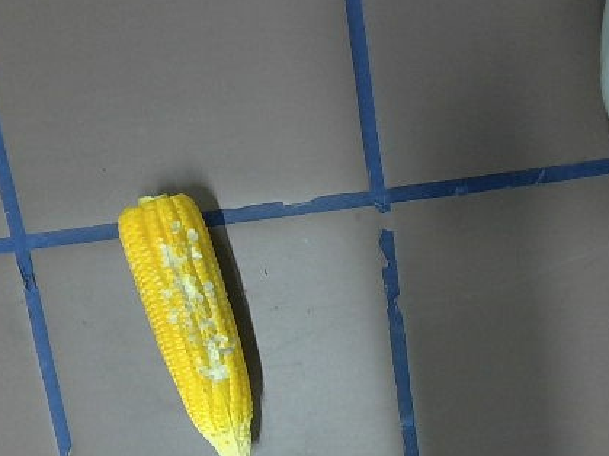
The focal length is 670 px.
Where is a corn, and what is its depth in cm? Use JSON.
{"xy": [163, 233], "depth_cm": 39.5}
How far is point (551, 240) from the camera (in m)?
0.44
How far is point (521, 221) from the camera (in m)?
0.43
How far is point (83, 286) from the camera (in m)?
0.45
